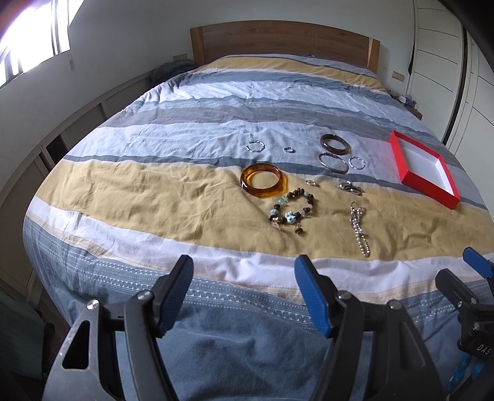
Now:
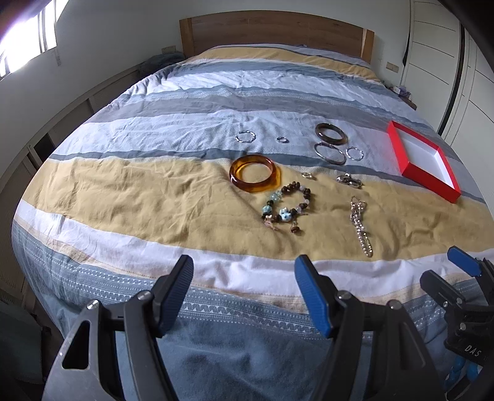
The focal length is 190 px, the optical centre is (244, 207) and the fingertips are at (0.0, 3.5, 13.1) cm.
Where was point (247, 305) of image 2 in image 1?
[254, 295]
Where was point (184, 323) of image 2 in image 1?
[197, 309]
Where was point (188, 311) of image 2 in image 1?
[201, 298]
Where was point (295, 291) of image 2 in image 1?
[297, 284]
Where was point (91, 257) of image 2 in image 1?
[109, 252]
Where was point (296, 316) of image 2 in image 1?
[298, 306]
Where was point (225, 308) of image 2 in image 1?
[234, 296]
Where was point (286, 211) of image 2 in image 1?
[291, 214]
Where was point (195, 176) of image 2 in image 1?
[209, 181]
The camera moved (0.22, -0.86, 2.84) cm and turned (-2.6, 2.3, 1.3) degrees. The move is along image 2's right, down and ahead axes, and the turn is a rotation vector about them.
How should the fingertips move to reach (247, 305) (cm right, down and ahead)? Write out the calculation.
Match in image 1: (254, 295)
Lens distortion: too large to triangulate
Depth by eye ≈ 16.7 cm
Right of the camera ≈ 0.3 cm
Down from the camera ≈ 9.5 cm
Offset = (right, down, depth) - fingertips = (0.3, 9.5, 16.7) - (0.0, 3.5, 13.1) = (0.3, 6.0, 3.6) cm
If I closed now, would that point be between the fingertips? no
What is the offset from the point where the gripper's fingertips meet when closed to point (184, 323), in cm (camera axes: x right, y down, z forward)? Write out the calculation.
Match in image 1: (197, 309)
Lens distortion: too large to triangulate
Depth by eye ≈ 14.7 cm
Right of the camera ≈ -5.6 cm
Down from the camera ≈ 10.8 cm
Offset = (right, down, depth) - fingertips = (-5.6, 10.8, 14.7) - (0.0, 3.5, 13.1) = (-5.6, 7.3, 1.6) cm
If I closed now, would that point be between the fingertips? no
